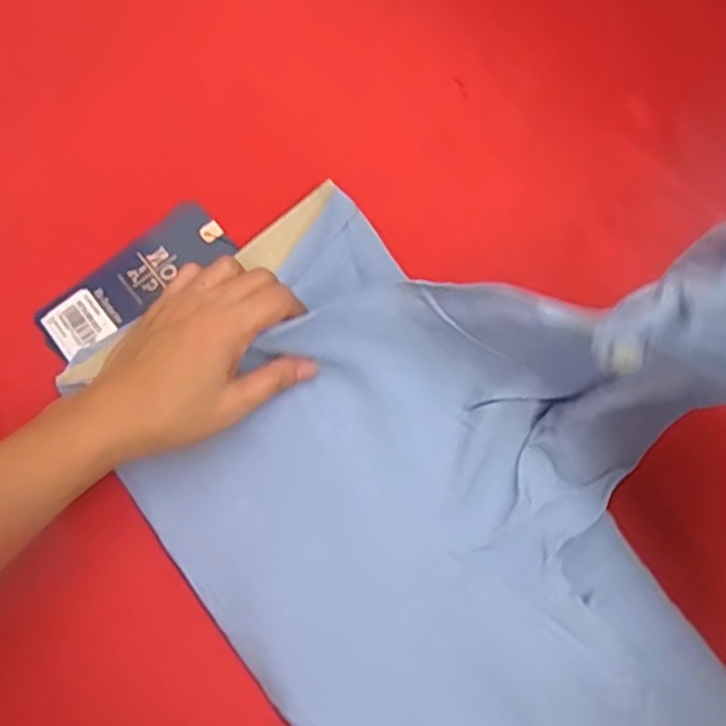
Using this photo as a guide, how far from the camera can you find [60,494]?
34.3 cm

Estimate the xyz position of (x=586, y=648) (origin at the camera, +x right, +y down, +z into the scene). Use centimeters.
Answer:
(11.7, 15.0, 36.0)

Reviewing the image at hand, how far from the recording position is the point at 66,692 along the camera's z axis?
377 mm

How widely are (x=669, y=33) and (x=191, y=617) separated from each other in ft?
1.636

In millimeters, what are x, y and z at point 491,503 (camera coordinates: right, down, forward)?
(70, 76, 372)

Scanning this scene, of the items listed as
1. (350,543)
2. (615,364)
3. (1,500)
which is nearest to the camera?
(615,364)

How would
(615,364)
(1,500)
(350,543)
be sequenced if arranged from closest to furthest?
1. (615,364)
2. (1,500)
3. (350,543)

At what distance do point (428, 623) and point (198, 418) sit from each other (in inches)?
6.39

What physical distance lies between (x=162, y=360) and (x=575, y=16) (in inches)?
14.44

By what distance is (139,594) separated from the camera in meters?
0.397

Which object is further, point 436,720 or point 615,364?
point 436,720

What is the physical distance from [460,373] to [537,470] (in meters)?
0.067

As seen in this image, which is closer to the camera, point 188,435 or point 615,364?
point 615,364

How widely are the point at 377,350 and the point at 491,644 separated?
16.9cm

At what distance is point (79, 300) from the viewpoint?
1.344ft

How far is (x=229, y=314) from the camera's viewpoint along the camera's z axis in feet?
1.198

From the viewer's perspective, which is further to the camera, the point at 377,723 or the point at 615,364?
the point at 377,723

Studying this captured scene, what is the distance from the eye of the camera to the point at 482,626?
0.361m

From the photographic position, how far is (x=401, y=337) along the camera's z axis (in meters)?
0.382

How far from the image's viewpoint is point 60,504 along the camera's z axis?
1.139 feet

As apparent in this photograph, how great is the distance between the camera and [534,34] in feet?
1.543

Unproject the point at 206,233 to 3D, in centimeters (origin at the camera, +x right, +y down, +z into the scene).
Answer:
(-9.6, -8.0, 42.3)

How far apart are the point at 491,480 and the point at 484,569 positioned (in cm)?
4.7
